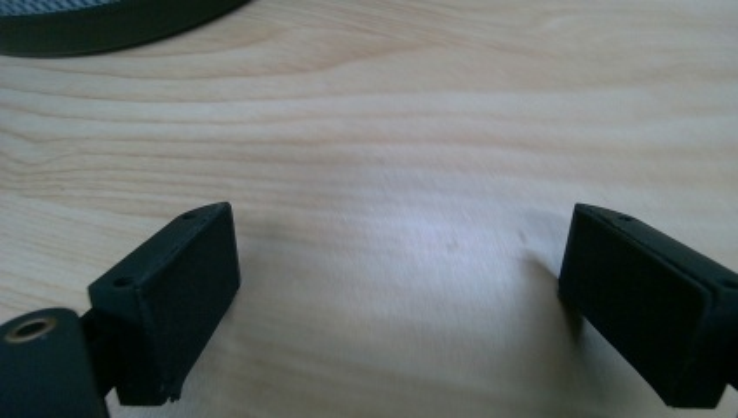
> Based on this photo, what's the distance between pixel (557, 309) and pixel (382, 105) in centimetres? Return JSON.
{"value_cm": 8.2}
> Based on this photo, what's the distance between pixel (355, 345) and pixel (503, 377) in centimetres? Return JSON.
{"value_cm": 3.8}
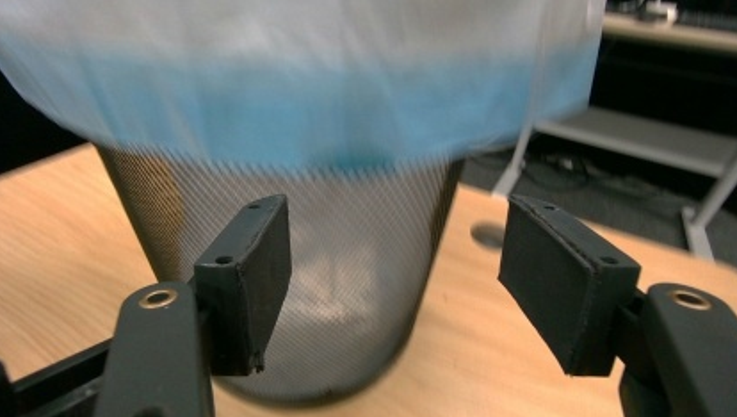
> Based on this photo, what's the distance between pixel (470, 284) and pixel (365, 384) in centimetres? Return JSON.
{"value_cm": 14.7}
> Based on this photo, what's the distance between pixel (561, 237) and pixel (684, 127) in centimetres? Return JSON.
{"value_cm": 185.6}
